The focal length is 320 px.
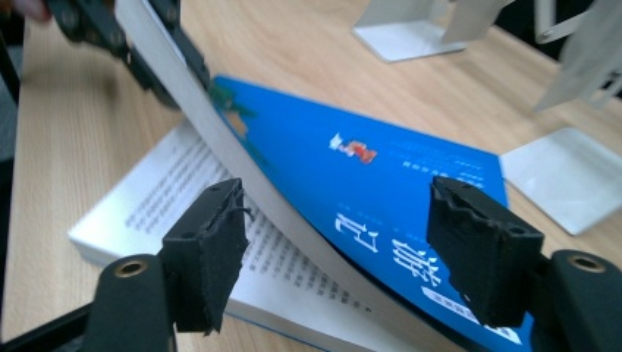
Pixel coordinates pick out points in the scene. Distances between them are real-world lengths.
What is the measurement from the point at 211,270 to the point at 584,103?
463 mm

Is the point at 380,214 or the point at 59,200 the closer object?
the point at 380,214

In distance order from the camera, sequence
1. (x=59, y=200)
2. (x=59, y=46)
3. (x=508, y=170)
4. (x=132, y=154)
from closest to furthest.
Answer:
(x=59, y=200) < (x=132, y=154) < (x=508, y=170) < (x=59, y=46)

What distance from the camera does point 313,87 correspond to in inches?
12.96

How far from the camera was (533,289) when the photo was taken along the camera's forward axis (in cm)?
6.6

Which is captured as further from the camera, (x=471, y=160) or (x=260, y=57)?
(x=260, y=57)

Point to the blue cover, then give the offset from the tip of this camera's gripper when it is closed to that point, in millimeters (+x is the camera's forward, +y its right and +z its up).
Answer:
[367, 182], offset (95, 29, 5)

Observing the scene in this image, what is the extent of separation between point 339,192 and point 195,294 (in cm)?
13.9

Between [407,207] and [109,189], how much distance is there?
0.202 metres

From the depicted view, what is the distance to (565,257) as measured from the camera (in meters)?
0.063

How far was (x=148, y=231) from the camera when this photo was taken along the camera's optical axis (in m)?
0.184

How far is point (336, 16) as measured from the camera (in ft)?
1.458

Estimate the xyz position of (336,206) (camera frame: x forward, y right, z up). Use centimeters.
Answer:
(19.1, 1.6, -1.7)

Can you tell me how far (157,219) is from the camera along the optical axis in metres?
0.189

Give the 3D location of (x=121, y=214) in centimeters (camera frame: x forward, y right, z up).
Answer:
(18.9, -11.3, -2.3)

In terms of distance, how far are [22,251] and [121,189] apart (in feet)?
0.208

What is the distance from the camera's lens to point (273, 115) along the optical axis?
0.243 m

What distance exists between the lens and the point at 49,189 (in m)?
0.216
